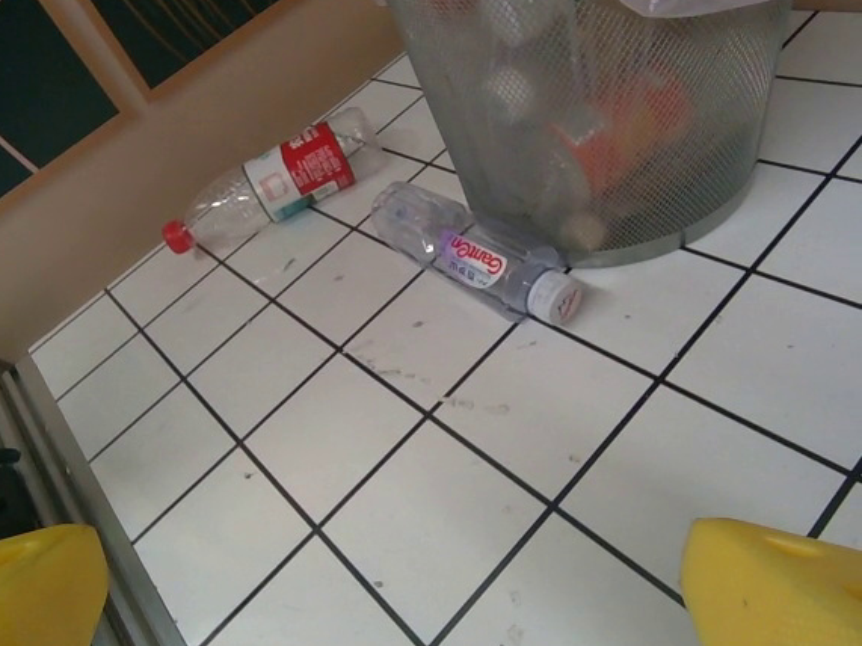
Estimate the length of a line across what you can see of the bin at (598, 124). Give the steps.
Actual span ≈ 21.0 cm
Edges: (429, 106), (757, 141)
Span in pixels = √((757 − 429)² + (141 − 106)²) = 330 px
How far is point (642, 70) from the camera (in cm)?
30.3
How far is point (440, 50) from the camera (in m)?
0.328
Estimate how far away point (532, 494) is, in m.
0.331
